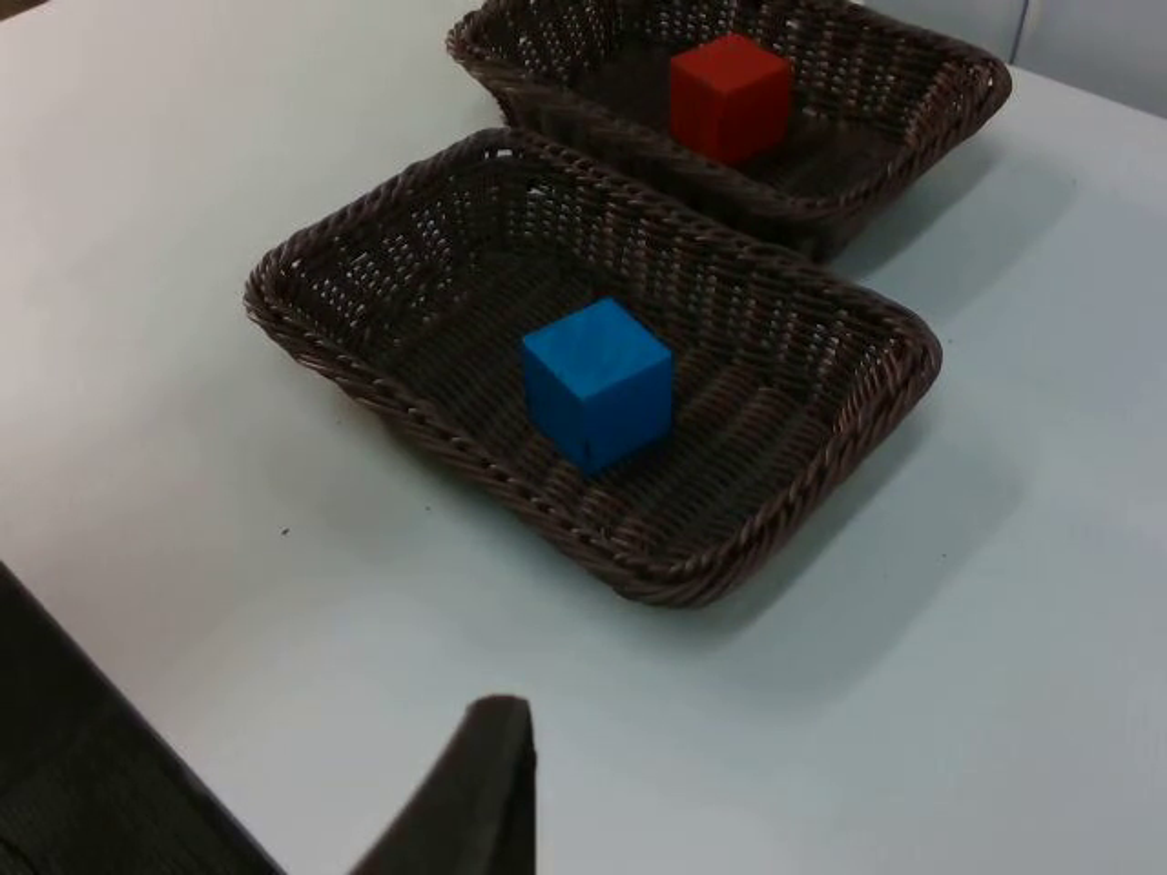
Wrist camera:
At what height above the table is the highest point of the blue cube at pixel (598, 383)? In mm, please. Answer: 63
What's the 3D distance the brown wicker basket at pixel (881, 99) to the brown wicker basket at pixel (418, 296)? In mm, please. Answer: 304
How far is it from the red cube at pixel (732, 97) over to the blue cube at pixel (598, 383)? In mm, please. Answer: 233
